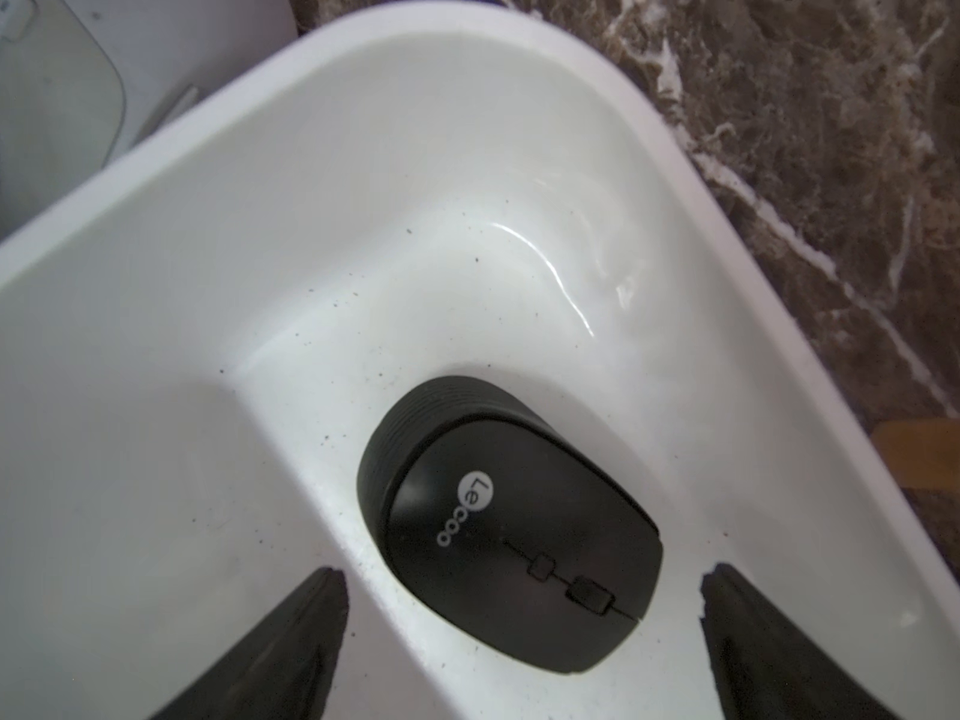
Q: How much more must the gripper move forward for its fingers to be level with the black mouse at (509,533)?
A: Close to 1.7 centimetres.
